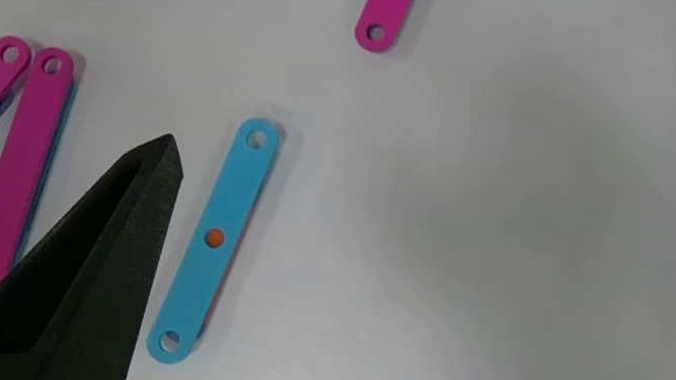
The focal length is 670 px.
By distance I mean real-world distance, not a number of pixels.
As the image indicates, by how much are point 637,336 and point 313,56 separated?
8.12 inches

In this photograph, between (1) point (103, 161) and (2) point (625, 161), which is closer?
(2) point (625, 161)

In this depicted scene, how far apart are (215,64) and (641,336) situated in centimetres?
24.5

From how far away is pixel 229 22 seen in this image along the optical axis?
13.47 inches

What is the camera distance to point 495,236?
1.027 ft

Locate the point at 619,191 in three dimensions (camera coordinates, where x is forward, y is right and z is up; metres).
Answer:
(0.312, 0.136, 0.000)

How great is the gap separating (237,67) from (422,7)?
0.099 metres

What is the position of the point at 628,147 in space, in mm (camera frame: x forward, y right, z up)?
(315, 143, 21)

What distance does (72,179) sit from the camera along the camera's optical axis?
334mm

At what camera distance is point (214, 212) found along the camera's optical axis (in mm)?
315

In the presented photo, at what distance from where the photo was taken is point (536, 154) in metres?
0.318

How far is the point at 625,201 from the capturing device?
31.1 cm

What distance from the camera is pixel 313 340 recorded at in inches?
12.27

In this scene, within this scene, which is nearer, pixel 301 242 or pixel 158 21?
pixel 301 242

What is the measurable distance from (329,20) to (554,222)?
150 mm

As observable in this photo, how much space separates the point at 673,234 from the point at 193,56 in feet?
0.827

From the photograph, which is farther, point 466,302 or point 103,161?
point 103,161

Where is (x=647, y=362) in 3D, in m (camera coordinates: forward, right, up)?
(0.297, 0.143, -0.080)

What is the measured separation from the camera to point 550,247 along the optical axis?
0.310 m

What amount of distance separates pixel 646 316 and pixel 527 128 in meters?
0.105

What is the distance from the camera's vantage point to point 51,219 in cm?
33.2
